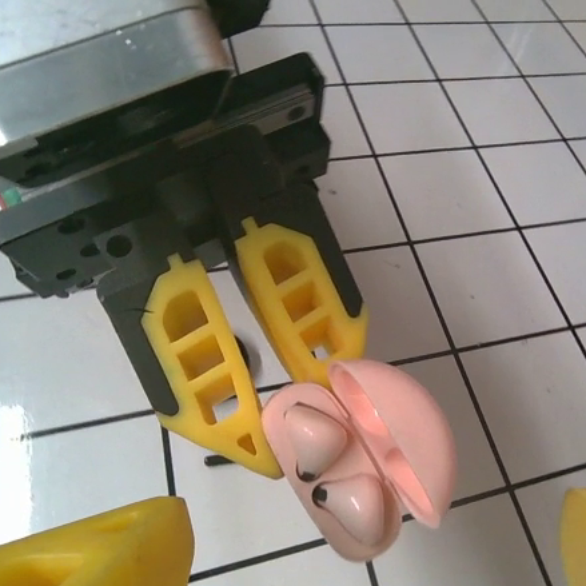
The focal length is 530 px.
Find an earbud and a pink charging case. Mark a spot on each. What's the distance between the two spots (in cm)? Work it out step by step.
Earbud: at (354, 499), depth ~ 12.6 cm
Pink charging case: at (366, 453), depth ~ 13.5 cm
Difference across the image ~ 1.0 cm
Depth difference = 13.5 - 12.6 = 0.9 cm
Straight-line distance = sqrt(difference across the image**2 + depth difference**2) = sqrt(1.0**2 + 0.9**2) = 1.3 cm
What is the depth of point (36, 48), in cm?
7.3
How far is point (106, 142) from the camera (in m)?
0.103
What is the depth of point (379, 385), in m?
0.125
